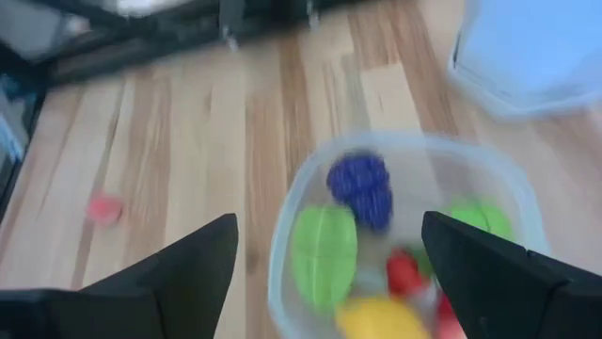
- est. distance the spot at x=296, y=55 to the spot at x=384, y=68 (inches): 4
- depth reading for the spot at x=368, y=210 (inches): 9
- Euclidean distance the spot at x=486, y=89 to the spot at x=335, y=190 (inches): 6
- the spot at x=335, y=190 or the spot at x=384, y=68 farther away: spot at x=384, y=68
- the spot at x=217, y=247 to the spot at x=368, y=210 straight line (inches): 6
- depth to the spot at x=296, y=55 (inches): 14
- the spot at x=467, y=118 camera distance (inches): 11
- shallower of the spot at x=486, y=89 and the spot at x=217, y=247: spot at x=217, y=247
